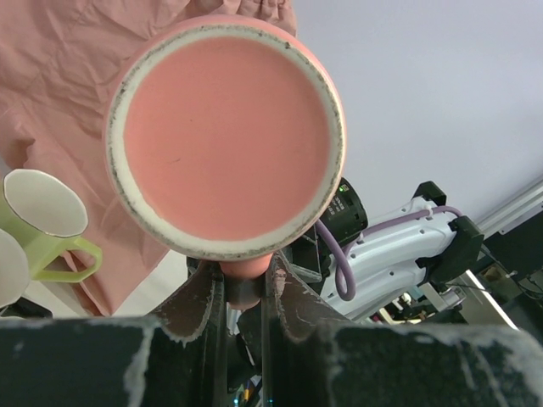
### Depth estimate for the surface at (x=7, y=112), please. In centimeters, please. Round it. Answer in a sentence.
Along the camera's viewing axis, the surface at (x=7, y=112) is 41 cm out.

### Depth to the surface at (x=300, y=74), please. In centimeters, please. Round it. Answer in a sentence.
In camera coordinates, the surface at (x=300, y=74) has a depth of 8 cm.

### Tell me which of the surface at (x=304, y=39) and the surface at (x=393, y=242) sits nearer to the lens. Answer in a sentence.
Out of the surface at (x=304, y=39) and the surface at (x=393, y=242), closest to the camera is the surface at (x=393, y=242).

